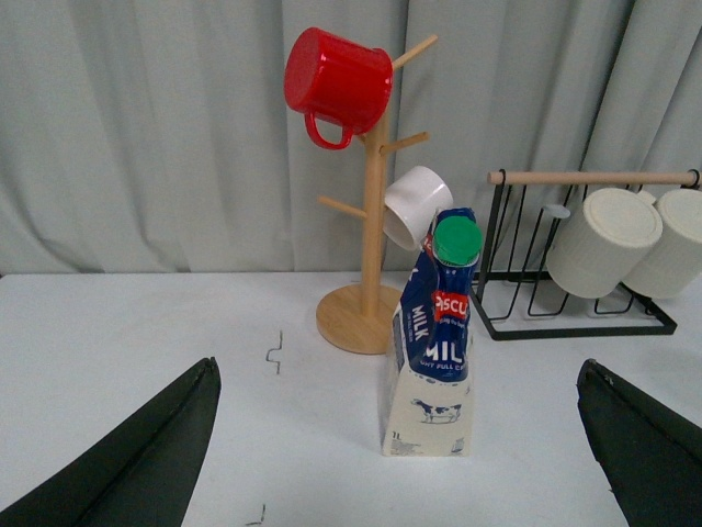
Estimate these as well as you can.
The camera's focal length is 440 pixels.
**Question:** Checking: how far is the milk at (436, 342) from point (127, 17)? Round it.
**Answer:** approx 42 centimetres

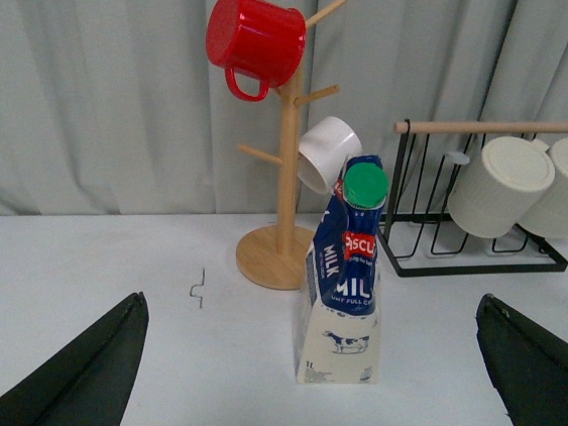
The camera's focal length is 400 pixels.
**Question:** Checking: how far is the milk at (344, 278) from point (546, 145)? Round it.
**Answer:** approx 33 centimetres

